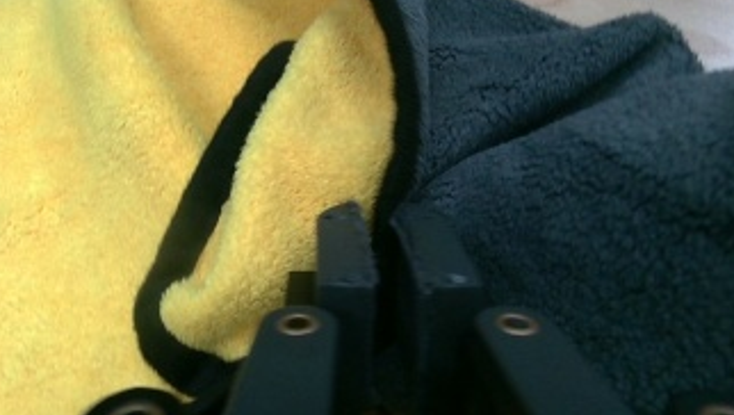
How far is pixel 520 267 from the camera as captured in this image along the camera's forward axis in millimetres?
96

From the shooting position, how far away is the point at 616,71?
120 mm

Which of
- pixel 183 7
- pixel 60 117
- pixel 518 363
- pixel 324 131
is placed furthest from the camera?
pixel 183 7

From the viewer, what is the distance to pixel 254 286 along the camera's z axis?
0.093 m

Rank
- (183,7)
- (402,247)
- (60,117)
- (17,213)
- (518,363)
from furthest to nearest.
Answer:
(183,7) → (60,117) → (17,213) → (402,247) → (518,363)

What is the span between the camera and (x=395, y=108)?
4.23 inches

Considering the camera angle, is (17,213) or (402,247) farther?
(17,213)

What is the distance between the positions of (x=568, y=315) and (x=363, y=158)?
0.049m

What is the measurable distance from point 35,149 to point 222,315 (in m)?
0.109

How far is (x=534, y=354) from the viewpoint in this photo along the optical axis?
6.4cm

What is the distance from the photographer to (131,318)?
4.26 inches

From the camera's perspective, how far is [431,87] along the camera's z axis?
12.1 centimetres

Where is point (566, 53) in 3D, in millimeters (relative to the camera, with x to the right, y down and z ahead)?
(46, -36, 118)

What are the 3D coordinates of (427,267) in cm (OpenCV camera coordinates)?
(0.9, 1.0, 7.9)

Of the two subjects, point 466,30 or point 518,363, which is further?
point 466,30

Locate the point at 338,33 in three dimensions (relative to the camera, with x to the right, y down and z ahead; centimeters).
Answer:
(-0.7, -4.4, 12.6)

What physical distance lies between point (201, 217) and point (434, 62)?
0.229ft

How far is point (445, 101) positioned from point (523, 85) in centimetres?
1.7

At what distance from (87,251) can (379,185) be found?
0.080 meters

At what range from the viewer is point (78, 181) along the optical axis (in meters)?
0.143

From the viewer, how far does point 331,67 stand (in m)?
0.120

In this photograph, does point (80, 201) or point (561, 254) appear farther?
point (80, 201)

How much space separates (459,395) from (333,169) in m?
0.050
